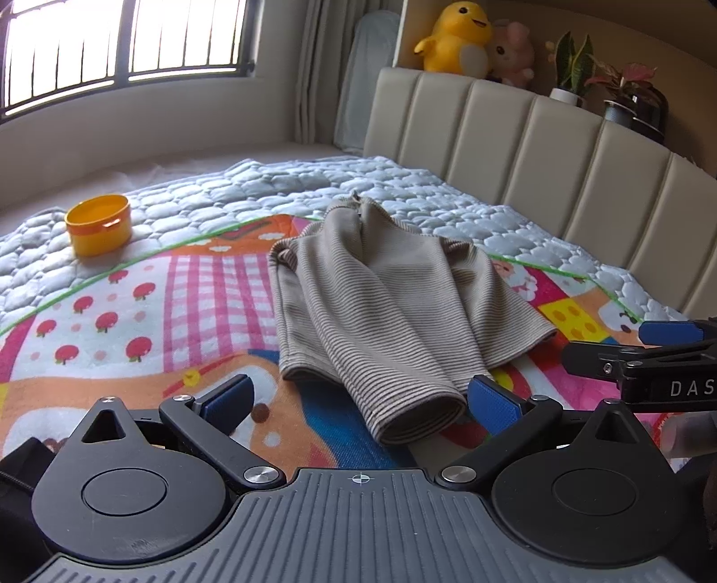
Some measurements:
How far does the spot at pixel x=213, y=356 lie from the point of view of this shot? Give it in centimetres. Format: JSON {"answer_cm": 27.7}
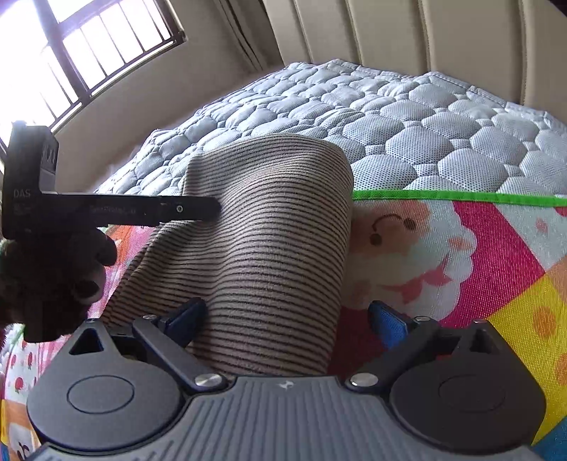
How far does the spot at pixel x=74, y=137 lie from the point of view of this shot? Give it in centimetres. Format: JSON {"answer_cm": 105.3}
